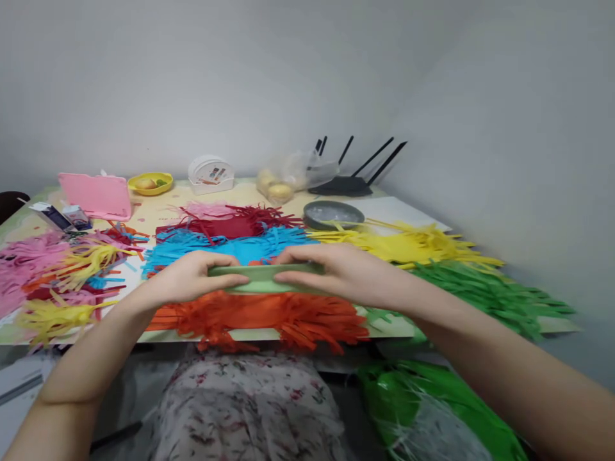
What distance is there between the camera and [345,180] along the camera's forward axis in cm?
98.4

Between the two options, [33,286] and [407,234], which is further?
[407,234]

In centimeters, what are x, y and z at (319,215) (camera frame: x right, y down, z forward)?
(3.3, -6.6, 78.5)

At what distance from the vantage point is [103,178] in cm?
43.0

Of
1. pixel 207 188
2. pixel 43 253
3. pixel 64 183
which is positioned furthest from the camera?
pixel 207 188

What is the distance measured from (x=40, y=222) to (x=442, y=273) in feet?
3.972

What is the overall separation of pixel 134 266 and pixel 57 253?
224 mm

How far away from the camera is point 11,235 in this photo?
0.314 m

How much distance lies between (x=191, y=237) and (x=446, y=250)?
68.0 centimetres

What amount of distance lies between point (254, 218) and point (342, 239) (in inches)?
9.67

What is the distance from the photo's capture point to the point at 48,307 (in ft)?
0.751

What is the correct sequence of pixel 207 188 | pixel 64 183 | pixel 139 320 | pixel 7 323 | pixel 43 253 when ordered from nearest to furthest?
pixel 139 320
pixel 7 323
pixel 43 253
pixel 64 183
pixel 207 188

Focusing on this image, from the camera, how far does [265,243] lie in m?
0.587

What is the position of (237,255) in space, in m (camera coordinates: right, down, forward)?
(-0.169, 0.089, 0.542)

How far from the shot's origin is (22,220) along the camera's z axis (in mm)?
361

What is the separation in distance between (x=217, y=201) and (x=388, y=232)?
0.529 metres

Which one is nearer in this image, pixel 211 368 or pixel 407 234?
pixel 211 368

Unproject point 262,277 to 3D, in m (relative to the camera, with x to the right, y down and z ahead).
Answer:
(-0.047, 0.073, 0.248)

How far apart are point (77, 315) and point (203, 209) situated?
0.534m

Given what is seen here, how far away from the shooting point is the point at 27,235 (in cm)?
34.0

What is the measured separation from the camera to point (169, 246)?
0.472 metres

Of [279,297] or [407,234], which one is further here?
[407,234]

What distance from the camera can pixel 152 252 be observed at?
454 mm
